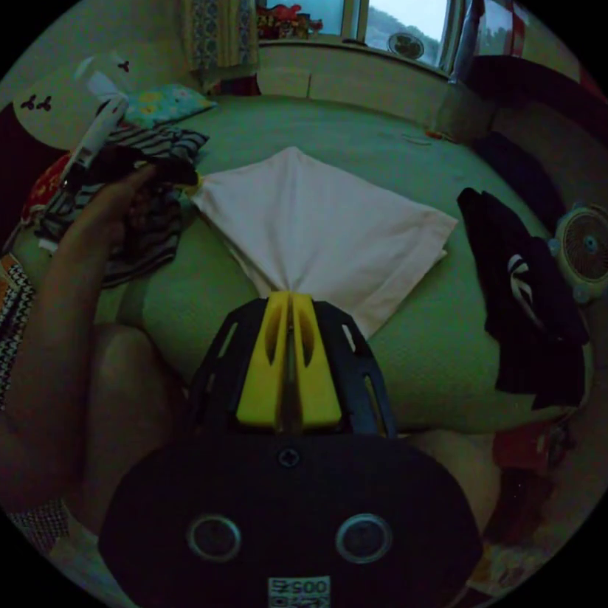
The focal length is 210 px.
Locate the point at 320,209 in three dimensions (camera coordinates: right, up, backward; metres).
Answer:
(0.026, 0.146, -0.299)

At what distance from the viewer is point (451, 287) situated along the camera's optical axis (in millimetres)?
249

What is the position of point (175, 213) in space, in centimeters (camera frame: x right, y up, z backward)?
(-21.0, 14.9, -28.3)

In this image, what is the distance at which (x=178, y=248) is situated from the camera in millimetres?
267

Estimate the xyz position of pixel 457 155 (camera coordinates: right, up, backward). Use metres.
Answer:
(0.710, 0.673, -0.646)

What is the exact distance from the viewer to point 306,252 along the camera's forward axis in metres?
0.254

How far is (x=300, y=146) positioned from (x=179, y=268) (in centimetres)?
43.0

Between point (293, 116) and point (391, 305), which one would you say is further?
point (293, 116)

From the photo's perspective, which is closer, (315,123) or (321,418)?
(321,418)

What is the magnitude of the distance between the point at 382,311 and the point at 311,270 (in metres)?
0.095

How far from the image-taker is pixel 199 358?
0.212 meters

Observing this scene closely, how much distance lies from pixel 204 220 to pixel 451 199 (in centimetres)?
52.3

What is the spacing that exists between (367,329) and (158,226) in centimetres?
33.0

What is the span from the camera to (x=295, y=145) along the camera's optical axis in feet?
1.448

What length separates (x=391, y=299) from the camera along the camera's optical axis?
8.95 inches

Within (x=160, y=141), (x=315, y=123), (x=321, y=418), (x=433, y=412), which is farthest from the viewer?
(x=315, y=123)

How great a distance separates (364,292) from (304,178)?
0.838 feet

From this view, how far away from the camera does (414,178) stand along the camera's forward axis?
1.334 ft

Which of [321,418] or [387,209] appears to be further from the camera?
[387,209]

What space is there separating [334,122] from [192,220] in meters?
0.725

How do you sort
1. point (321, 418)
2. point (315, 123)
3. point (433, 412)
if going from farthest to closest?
point (315, 123), point (433, 412), point (321, 418)

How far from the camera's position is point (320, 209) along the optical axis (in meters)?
0.299

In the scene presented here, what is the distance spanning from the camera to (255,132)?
0.501 metres
